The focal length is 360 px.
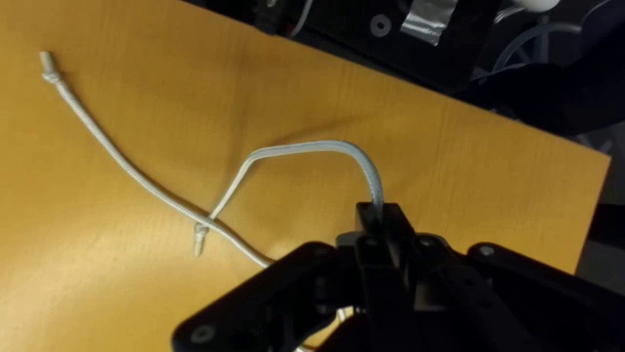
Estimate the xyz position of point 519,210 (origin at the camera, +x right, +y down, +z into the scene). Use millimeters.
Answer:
(209, 33, 365)

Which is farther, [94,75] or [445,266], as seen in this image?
[94,75]

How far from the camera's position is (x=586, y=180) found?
375mm

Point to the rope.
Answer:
(317,145)

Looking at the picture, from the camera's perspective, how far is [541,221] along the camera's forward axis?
1.211 ft

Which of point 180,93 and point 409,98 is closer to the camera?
point 180,93

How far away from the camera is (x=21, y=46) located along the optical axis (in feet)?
0.971

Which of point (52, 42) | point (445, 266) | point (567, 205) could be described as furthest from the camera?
point (567, 205)

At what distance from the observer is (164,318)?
0.320 metres

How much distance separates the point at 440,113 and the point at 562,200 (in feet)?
0.528

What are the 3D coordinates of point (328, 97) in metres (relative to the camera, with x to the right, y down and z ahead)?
(0.013, -0.075, 0.334)

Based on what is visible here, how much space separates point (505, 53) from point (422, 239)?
142.9cm

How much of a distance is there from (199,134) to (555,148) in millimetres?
354

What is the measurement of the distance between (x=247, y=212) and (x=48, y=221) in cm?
16.5

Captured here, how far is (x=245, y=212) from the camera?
326 mm

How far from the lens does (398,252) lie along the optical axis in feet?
0.461

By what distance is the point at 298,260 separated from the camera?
114 mm

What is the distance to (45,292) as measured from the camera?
30.4 centimetres
